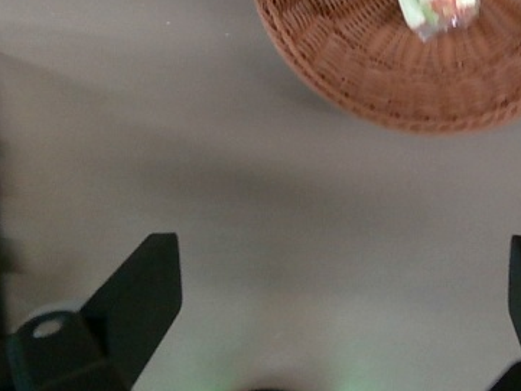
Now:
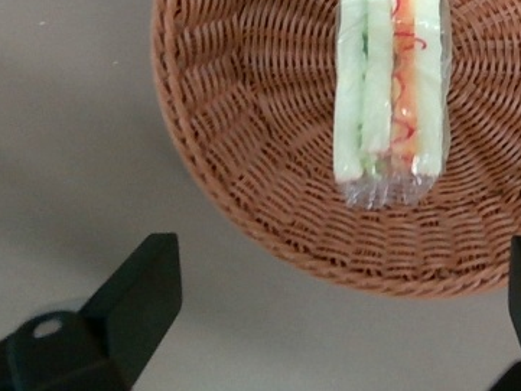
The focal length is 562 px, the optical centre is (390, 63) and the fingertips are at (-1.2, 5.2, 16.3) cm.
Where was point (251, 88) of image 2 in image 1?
[329, 17]
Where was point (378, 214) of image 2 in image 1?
[449, 79]
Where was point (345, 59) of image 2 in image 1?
out of view
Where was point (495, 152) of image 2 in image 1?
[518, 5]
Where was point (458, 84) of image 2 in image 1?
out of view
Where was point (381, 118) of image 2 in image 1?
out of view
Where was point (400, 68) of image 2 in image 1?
out of view
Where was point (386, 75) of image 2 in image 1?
out of view
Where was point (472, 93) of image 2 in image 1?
out of view
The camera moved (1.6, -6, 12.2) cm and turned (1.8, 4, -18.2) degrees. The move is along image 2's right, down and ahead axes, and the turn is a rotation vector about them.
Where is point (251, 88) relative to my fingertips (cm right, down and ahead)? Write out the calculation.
In image 1: (329, 17)
Lens distortion: small
Without the rotation = (329, 17) rotated by (-1.8, -4, 18.2) degrees = (305, 11)
Disparity in y = 11 − 88 = -77 px
Pixels from centre = 11 − 63 = -52 px
Depth = (focal length × move down − pixels from centre × move ahead) / disparity = (562 × (-6) − (-52) × 12.2) / (-77) = (-3372 − (-634.4)) / (-77) = -2737.6 / (-77) = 35.6 cm
Right of the camera = (x − centre x) × depth / focal length = (251 − 390) × 35.6 / 562 = -8.8 cm
Down from the camera = (y − centre y) × depth / focal length = (88 − 63) × 35.6 / 562 = 1.6 cm
Offset = (right, down, depth) − fingertips = (-8.8, 1.6, 35.6) − (-1.2, 5.2, 16.3) = (-7.6, -3.6, 19.3) cm
Would the fingertips close on that exact spot? no
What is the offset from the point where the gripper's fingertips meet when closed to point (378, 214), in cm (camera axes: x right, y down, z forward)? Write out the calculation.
In image 1: (449, 79)
Lens distortion: small
Without the rotation = (449, 79) rotated by (-1.8, -4, 18.2) degrees = (400, 108)
Disparity in y = 108 − 214 = -106 px
Pixels from centre = 108 − 63 = 45 px
Depth = (focal length × move down − pixels from centre × move ahead) / disparity = (562 × (-6) − 45 × 12.2) / (-106) = (-3372 − 549) / (-106) = -3921 / (-106) = 37.0 cm
Right of the camera = (x − centre x) × depth / focal length = (378 − 390) × 37.0 / 562 = -0.8 cm
Down from the camera = (y − centre y) × depth / focal length = (214 − 63) × 37.0 / 562 = 9.9 cm
Offset = (right, down, depth) − fingertips = (-0.8, 9.9, 37.0) − (-1.2, 5.2, 16.3) = (0.4, 4.7, 20.7) cm
Would the fingertips close on that exact spot? no
